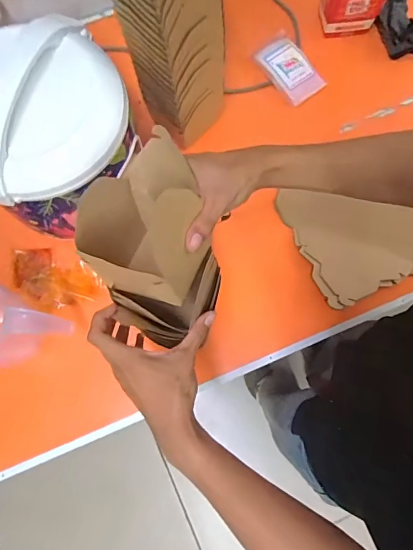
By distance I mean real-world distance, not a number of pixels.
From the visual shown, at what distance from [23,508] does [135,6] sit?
150.7 cm

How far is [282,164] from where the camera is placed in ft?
1.449

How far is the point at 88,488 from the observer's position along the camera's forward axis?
147.8 centimetres

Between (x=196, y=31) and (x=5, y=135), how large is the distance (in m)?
0.281

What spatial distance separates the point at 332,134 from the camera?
2.576 ft

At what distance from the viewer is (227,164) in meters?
0.438

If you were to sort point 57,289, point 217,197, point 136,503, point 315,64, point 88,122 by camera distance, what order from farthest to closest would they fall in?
point 136,503 → point 315,64 → point 57,289 → point 88,122 → point 217,197

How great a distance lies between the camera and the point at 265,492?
1.272ft

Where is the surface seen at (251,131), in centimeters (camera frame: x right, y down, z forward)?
(8.9, -28.1, 78.9)

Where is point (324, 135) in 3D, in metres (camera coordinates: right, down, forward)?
(0.233, -0.273, 0.790)

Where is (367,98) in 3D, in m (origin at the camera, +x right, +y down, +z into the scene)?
(0.312, -0.341, 0.775)

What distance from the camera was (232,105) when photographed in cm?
77.2

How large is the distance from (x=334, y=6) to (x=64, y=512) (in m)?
1.658

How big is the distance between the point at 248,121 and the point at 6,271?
1.723 feet

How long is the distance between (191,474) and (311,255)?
0.430 metres

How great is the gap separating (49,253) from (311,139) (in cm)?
53.9

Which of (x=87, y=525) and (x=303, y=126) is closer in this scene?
(x=303, y=126)

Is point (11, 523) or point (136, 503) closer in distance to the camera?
point (11, 523)

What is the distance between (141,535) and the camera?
145.7 centimetres

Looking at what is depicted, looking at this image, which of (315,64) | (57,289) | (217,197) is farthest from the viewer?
(315,64)

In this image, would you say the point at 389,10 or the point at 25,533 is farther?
the point at 25,533

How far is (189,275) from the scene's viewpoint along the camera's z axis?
41.8 cm

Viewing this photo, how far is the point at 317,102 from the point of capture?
773 millimetres
